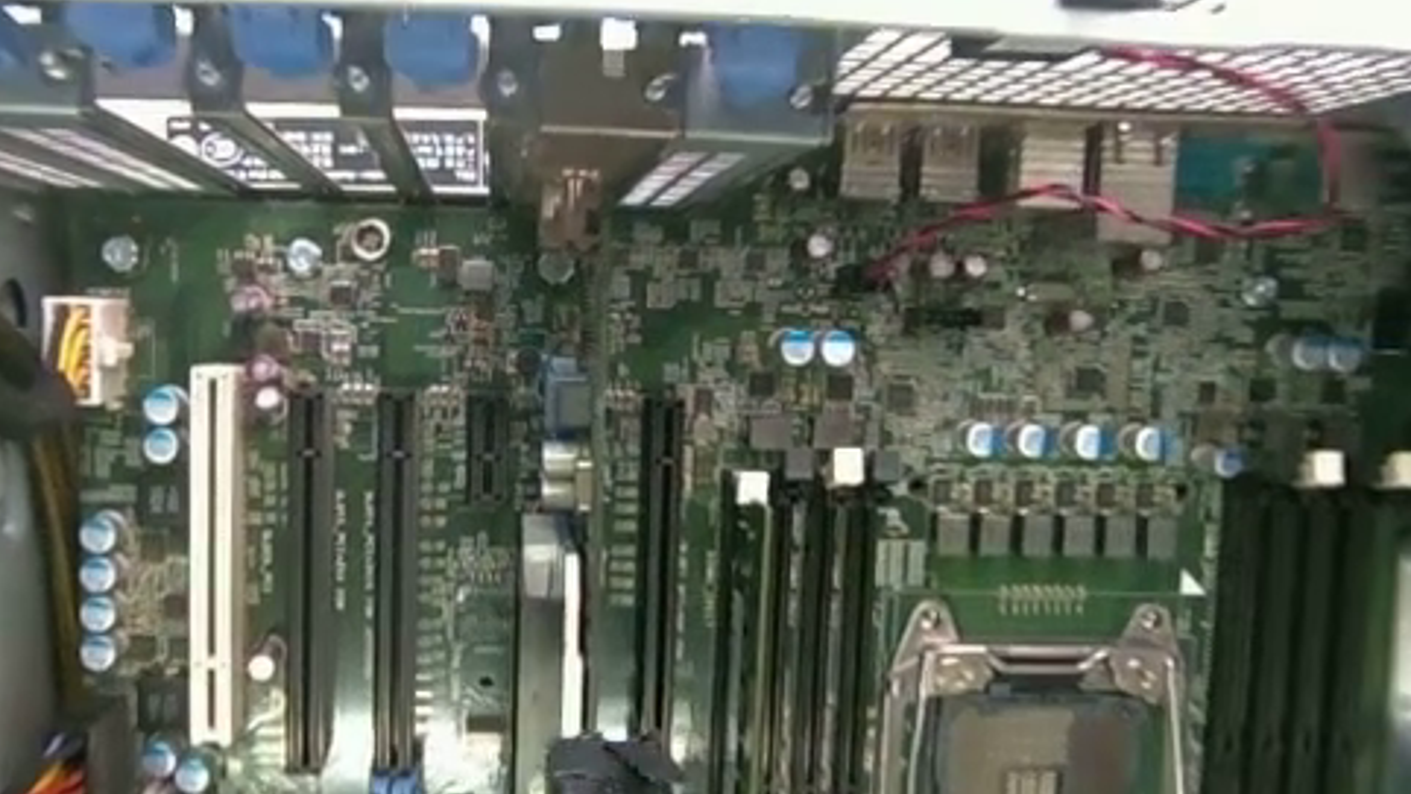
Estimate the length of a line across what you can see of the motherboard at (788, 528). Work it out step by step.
Real span ~ 27.3 cm
Opposite edges: (82, 506), (1218, 542)
Apparent span = sqrt((1218 - 82)**2 + (542 - 506)**2) = 1137 px
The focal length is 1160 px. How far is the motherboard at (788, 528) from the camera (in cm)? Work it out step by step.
Distance from the camera = focal length * real span / apparent span = 1160 * 27.3 / 1137 = 27.9 cm
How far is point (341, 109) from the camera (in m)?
0.159
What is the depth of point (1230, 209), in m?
0.275
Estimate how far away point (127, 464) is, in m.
0.266
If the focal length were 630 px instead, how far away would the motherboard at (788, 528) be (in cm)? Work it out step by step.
Distance from the camera = focal length * real span / apparent span = 630 * 27.3 / 1137 = 15.1 cm
